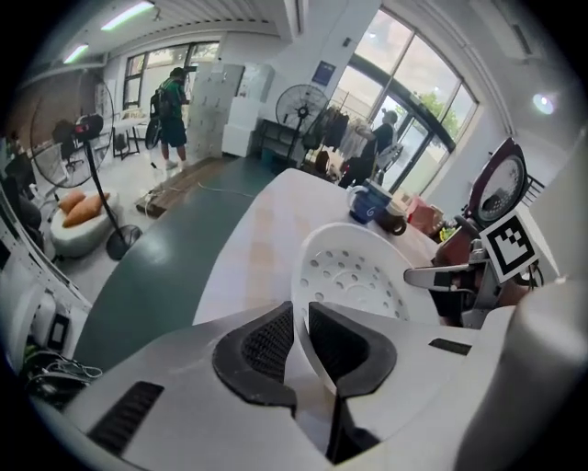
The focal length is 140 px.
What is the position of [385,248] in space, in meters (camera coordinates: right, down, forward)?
(0.144, 0.024, 0.211)

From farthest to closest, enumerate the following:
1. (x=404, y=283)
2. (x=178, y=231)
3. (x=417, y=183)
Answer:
(x=417, y=183) > (x=178, y=231) > (x=404, y=283)

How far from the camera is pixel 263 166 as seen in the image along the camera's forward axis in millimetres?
2186

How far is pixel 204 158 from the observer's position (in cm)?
212.2

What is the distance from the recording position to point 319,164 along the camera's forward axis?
102.51 inches

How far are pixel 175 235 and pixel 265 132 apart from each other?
2.421m

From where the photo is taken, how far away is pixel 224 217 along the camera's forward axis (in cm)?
115.8

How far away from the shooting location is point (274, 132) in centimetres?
225.1

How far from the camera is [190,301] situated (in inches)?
24.37

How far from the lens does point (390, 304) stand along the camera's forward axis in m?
0.182

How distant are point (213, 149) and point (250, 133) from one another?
32.10 inches

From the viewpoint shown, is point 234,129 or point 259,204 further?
point 234,129

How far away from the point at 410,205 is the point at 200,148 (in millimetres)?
4335

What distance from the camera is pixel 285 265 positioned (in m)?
0.176

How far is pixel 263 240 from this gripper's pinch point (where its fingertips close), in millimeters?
111

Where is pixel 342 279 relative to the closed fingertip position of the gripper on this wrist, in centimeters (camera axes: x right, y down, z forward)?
(5.3, 1.0, 7.7)

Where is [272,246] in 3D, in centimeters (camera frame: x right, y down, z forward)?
(-3.7, 1.6, 19.2)

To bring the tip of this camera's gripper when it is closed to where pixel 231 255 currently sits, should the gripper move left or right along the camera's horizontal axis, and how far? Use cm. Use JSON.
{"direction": "left", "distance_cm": 9.1}

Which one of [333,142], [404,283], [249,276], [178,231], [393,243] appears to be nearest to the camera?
[249,276]

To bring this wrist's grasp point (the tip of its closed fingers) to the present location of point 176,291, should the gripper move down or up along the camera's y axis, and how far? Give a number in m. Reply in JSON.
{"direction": "down", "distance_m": 0.274}

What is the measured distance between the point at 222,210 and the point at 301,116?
5.684ft

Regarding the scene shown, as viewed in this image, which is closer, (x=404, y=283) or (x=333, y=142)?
(x=404, y=283)

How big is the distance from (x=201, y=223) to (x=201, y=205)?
0.816ft

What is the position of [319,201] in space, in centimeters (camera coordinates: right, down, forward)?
(4.8, -7.8, 32.7)

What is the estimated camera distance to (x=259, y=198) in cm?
25.7

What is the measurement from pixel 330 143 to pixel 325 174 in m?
0.639

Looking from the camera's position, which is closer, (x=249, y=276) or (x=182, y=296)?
(x=249, y=276)
